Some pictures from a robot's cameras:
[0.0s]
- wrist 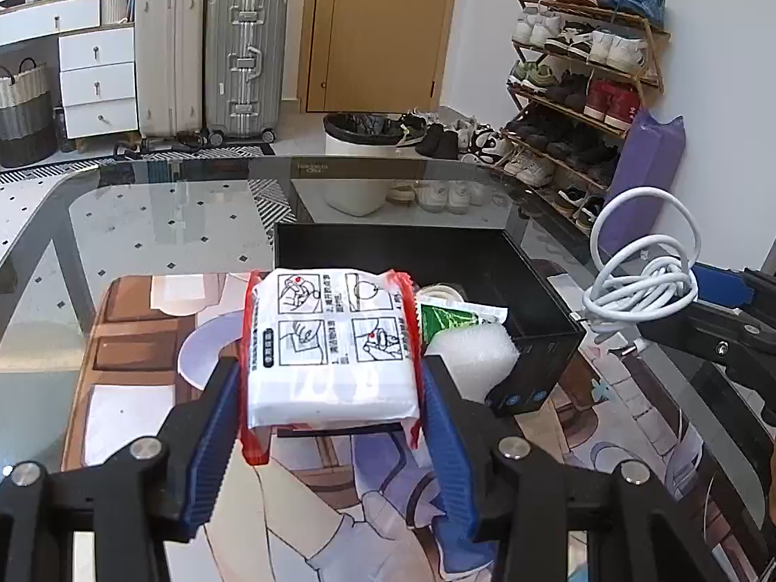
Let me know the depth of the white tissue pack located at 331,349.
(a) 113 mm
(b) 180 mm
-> a
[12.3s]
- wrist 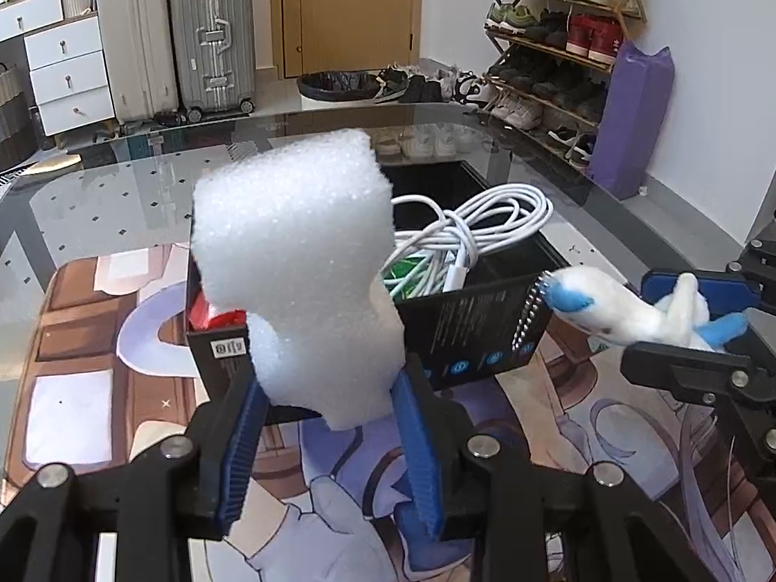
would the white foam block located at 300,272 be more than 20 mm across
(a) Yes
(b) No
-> a
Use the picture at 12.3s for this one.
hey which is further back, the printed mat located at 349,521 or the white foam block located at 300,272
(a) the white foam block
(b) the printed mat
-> b
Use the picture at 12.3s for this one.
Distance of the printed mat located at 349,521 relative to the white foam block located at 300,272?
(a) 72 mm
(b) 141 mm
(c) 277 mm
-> b
